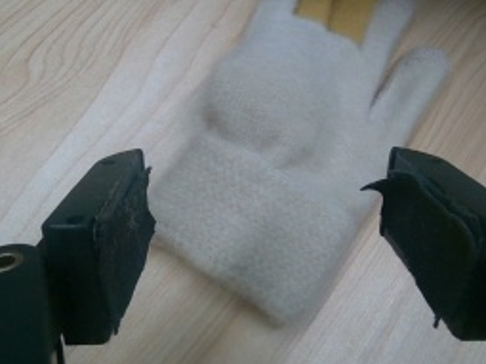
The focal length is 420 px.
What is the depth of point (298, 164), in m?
0.175
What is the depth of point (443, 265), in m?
0.082
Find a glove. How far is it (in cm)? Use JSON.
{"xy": [262, 206], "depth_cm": 16.4}
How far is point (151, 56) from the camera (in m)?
0.205
